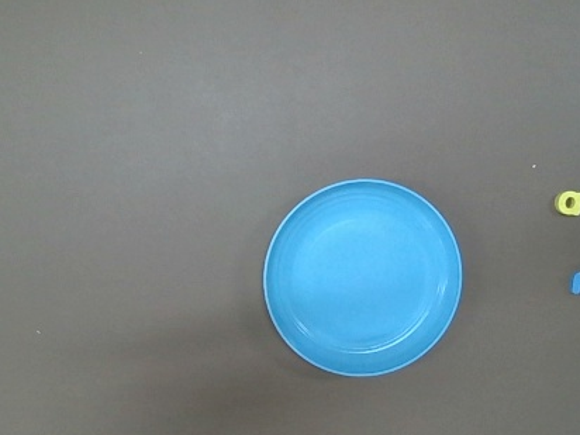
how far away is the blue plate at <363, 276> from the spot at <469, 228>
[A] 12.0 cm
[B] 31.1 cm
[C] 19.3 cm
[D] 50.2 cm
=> A
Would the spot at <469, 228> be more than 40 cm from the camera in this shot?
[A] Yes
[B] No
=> A
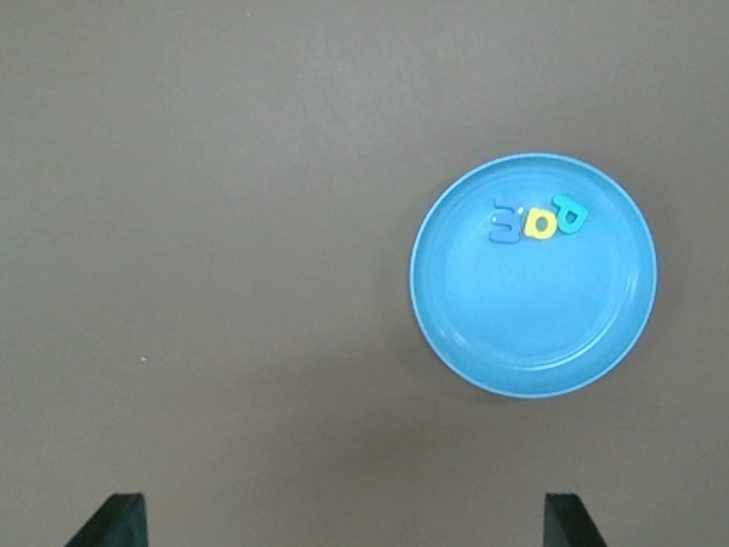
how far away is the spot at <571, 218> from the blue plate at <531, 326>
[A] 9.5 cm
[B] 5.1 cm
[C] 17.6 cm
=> A
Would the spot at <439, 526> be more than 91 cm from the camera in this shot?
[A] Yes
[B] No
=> B
